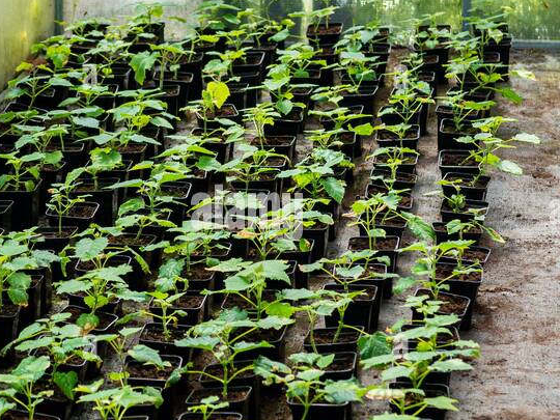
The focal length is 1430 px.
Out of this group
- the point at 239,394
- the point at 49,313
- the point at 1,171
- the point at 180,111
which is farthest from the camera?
the point at 180,111

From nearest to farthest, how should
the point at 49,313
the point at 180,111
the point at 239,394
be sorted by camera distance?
the point at 239,394
the point at 49,313
the point at 180,111

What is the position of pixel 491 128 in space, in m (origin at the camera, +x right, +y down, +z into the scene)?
(0.79, -0.31, 5.44)

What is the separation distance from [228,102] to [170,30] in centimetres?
159

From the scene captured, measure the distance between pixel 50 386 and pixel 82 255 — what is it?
49 centimetres

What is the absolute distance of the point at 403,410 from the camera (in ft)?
11.0

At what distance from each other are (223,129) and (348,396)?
8.33ft

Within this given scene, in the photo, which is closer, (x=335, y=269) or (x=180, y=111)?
(x=335, y=269)

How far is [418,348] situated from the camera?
11.5 ft

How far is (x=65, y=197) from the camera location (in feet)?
16.5

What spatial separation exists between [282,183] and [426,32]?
203cm

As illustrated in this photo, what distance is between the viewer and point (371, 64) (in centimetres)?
659

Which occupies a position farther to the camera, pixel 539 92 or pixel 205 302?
pixel 539 92

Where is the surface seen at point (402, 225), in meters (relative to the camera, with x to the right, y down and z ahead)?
(0.42, 0.05, 4.86)

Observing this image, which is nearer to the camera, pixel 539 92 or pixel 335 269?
pixel 335 269

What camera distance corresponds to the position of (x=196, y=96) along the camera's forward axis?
6.48 metres

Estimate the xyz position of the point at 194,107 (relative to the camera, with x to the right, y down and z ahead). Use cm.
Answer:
(-35, -42, 594)

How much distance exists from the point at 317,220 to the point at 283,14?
298cm

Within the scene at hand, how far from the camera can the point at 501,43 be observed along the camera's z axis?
22.5ft

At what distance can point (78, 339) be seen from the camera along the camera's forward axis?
3.56 meters

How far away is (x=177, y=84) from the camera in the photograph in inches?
252

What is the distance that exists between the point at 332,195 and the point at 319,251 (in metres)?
0.21

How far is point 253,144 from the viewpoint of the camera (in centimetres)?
573
